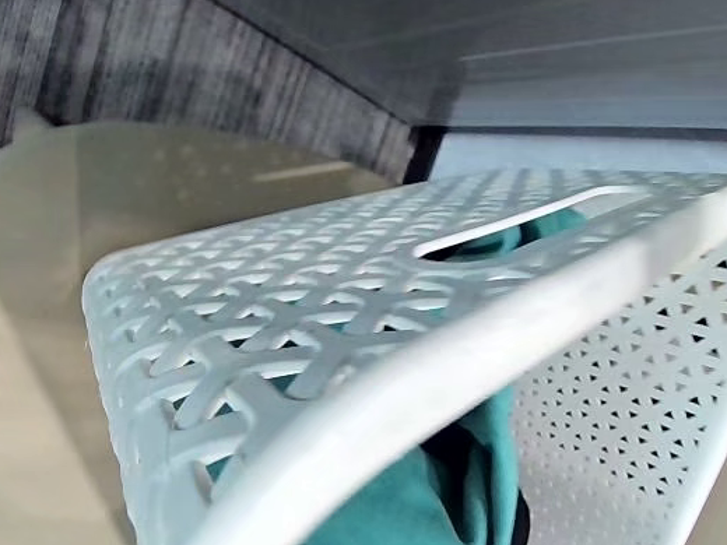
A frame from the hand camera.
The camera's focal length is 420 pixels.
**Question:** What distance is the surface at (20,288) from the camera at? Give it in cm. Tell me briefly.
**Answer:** Maybe 18.1 cm.

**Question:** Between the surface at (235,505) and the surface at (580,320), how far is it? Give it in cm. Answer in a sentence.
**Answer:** That's roughly 5.5 cm.

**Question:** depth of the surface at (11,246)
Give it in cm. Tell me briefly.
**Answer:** Roughly 18.0 cm.

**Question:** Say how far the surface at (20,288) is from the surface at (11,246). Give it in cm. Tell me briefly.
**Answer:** 1.8 cm or so.

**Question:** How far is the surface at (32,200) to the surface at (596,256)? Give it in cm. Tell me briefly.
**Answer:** Just about 21.6 cm.

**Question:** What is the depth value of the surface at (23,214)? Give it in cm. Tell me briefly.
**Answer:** About 18.3 cm from the camera.

